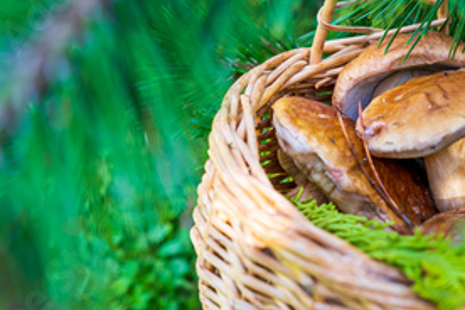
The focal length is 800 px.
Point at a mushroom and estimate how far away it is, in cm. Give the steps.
Position in the image: (344, 165)
Endpoints: (273, 115), (422, 221)
Apparent span = sqrt((422 - 273)^2 + (221 - 115)^2) = 183 px
Actual span ≈ 13.2 cm
Depth = focal length * actual span / apparent span = 800 * 13.2 / 183 = 57.7 cm
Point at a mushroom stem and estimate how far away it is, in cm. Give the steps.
Position in the image: (454, 177)
Endpoints: (447, 147), (459, 206)
Apparent span = sqrt((459 - 447)^2 + (206 - 147)^2) = 60 px
Actual span ≈ 4.6 cm
Depth = focal length * actual span / apparent span = 800 * 4.6 / 60 = 61.3 cm
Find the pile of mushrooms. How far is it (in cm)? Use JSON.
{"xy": [405, 133], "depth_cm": 55.8}
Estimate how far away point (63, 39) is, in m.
0.272
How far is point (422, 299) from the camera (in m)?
0.416
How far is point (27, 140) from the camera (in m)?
0.275
